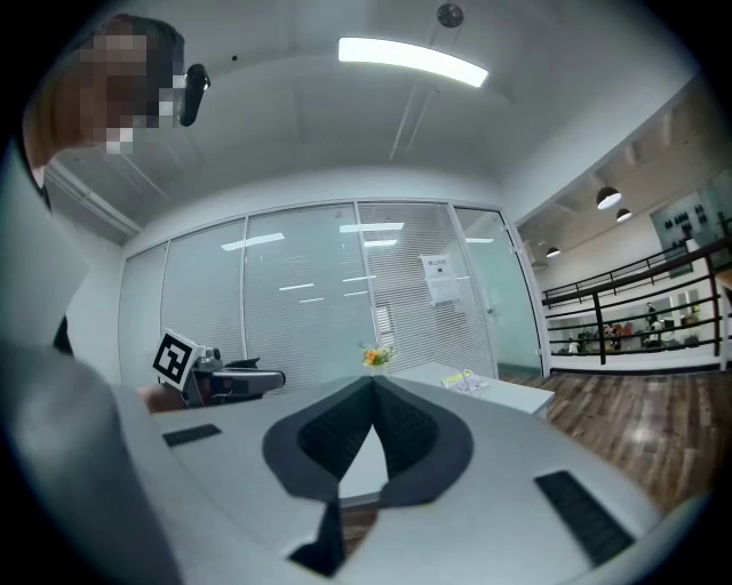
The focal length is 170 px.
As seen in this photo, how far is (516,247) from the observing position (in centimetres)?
188.2

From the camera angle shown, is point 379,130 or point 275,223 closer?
point 275,223

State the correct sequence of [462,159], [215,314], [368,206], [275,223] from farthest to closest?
[462,159]
[368,206]
[275,223]
[215,314]

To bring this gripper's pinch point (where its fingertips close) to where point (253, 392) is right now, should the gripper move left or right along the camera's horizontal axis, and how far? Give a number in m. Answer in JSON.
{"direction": "left", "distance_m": 0.157}

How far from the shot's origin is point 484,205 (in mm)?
1922

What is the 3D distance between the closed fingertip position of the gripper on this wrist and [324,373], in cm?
132.3

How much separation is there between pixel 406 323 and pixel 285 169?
2135mm

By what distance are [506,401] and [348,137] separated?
2966 mm

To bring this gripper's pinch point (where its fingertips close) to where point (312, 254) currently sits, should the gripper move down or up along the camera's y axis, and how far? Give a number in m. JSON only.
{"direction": "up", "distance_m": 0.373}

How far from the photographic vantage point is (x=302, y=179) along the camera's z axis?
1625mm

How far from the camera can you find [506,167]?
5.893 ft

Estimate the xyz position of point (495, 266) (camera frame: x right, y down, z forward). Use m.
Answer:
(1.505, -0.288, 1.792)

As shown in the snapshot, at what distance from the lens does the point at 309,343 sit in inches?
50.14

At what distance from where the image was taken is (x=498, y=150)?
1.80 metres

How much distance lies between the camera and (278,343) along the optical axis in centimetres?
123.8

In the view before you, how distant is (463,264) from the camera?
1.66m

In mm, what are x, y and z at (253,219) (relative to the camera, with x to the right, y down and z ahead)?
(-1162, -704, 1443)

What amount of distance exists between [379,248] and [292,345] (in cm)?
111.4

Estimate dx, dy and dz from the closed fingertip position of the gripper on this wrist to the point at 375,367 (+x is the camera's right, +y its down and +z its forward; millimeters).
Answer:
(31, 296, 635)

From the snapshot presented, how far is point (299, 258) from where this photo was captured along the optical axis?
4.653 ft

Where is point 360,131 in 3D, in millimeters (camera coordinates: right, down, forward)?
(-136, -2238, 1909)

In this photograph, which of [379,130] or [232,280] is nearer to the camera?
[232,280]

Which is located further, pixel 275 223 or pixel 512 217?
pixel 512 217

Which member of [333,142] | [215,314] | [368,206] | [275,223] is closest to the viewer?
[215,314]

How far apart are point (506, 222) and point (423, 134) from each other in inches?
68.74

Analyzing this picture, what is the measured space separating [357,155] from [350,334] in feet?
6.78

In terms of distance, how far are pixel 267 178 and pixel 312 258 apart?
3.977ft
